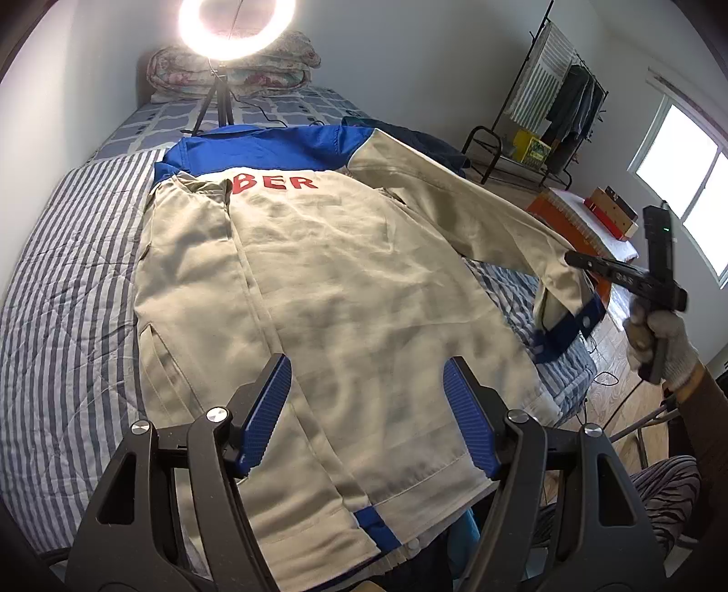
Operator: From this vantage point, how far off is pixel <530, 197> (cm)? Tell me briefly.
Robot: About 233.5 cm.
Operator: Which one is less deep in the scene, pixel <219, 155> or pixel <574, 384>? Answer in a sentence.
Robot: Pixel <574, 384> is closest.
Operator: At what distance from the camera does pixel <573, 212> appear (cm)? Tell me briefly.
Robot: About 147.2 cm from the camera.
